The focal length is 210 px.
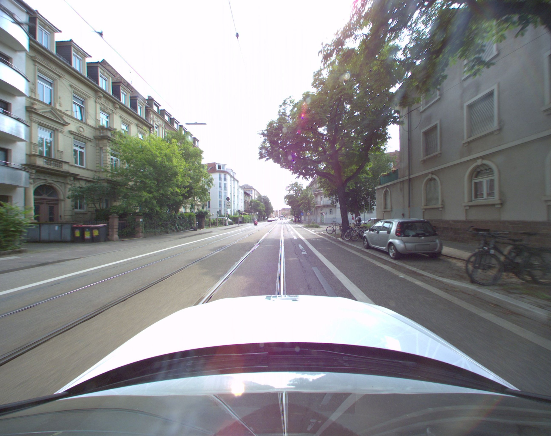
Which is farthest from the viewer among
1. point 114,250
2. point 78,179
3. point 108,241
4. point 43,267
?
point 78,179

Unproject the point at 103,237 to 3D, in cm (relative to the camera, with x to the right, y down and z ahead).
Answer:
(-1113, 130, 1307)

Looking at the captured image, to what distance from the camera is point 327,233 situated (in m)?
18.3

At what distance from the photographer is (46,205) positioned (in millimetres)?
15167

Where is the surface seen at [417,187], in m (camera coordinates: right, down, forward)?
(9.16, -1.92, 13.64)

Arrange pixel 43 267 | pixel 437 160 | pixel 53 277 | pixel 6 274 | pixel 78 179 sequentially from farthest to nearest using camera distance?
pixel 78 179 > pixel 437 160 > pixel 43 267 > pixel 6 274 > pixel 53 277

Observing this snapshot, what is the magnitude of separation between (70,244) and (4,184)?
5.15m

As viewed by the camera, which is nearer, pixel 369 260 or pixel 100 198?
pixel 369 260

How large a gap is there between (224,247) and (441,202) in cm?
1229

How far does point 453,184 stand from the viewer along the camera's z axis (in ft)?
35.4

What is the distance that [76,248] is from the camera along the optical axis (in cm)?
1078

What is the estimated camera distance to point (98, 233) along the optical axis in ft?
42.0

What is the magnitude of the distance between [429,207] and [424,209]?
0.56m

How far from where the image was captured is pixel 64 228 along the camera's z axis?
41.6ft

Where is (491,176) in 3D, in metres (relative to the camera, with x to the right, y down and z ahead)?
(9.23, -1.72, 8.96)

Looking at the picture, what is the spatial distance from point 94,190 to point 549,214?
974 inches

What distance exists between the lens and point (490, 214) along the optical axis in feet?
29.3

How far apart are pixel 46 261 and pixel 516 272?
14085 mm

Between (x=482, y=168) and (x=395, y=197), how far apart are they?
7002mm

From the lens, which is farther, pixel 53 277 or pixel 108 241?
pixel 108 241

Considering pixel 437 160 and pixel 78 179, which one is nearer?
pixel 437 160

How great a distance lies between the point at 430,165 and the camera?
1240cm

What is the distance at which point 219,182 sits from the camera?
2464 inches
